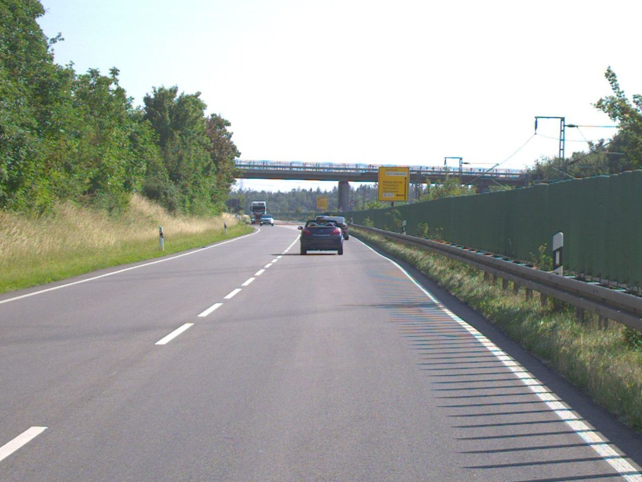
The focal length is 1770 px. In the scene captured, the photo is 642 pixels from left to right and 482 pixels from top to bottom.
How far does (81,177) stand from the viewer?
74.2 meters

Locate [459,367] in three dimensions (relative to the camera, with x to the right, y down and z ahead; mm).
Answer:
(1368, 1240, 17433)

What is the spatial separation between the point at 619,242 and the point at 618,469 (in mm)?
10315

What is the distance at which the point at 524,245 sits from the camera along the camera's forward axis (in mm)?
31436

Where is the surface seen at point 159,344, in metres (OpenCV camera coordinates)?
(-1.82, 1.16, 20.00)

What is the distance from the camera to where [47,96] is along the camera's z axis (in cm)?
5898

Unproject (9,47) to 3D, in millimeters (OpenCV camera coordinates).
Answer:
(-9308, -5728, 52953)

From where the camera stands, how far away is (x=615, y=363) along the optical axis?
16831 millimetres

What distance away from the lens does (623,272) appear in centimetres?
2002

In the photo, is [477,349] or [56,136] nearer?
[477,349]

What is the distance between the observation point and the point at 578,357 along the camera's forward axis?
57.0 feet

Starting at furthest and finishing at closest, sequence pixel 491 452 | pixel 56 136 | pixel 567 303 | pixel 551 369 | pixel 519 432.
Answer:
1. pixel 56 136
2. pixel 567 303
3. pixel 551 369
4. pixel 519 432
5. pixel 491 452

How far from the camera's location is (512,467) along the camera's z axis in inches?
420

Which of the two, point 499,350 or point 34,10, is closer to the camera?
point 499,350

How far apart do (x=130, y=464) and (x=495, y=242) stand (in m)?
27.8

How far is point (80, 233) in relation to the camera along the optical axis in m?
60.7

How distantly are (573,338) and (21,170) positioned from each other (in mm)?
37693

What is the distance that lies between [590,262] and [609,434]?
10.7 meters

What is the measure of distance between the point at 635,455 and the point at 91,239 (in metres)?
48.4

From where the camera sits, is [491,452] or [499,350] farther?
[499,350]

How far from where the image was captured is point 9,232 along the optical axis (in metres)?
49.7

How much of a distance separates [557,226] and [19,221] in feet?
99.6

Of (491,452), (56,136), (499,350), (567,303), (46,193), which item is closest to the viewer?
(491,452)
